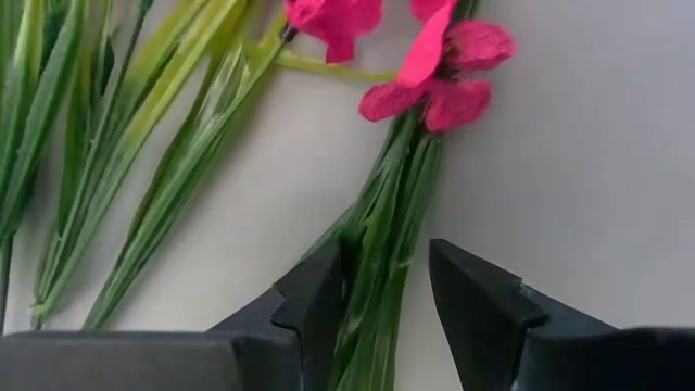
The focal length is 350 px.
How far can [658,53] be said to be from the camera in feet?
0.296

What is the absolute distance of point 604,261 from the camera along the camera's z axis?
102mm

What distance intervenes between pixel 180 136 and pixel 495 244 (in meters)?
0.093

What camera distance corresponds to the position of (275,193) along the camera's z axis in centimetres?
9.6

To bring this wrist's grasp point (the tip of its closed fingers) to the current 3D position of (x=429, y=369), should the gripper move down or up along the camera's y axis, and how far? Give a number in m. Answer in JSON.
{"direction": "down", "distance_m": 0.033}

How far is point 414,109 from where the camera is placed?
9.0 cm

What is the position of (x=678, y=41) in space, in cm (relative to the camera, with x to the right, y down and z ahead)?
(8.4, -4.1, 9.0)

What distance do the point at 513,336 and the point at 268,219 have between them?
66 millimetres

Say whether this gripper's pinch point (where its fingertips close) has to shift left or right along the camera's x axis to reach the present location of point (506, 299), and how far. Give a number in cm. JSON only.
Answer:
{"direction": "right", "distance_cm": 2.0}

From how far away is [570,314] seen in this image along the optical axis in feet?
0.202

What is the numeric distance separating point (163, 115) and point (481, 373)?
0.099m

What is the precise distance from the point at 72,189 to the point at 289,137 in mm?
63

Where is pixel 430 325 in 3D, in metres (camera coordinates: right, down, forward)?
(0.024, 0.037, 0.104)

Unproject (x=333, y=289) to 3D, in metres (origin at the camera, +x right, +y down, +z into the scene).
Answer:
(-0.004, 0.023, 0.090)

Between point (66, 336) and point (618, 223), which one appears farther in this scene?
point (618, 223)

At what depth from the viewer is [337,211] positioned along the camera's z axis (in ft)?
0.320

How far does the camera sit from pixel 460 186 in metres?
0.095

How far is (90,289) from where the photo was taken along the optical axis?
104mm

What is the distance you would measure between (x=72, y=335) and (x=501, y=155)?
93 mm

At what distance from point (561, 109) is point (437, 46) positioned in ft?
0.135

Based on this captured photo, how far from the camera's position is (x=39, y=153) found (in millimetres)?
97

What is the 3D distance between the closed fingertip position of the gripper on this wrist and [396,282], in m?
0.011

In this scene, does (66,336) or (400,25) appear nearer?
(66,336)

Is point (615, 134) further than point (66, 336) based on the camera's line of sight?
Yes

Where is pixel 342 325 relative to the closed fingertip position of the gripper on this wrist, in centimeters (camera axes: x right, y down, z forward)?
(-1.2, 1.7, -1.0)
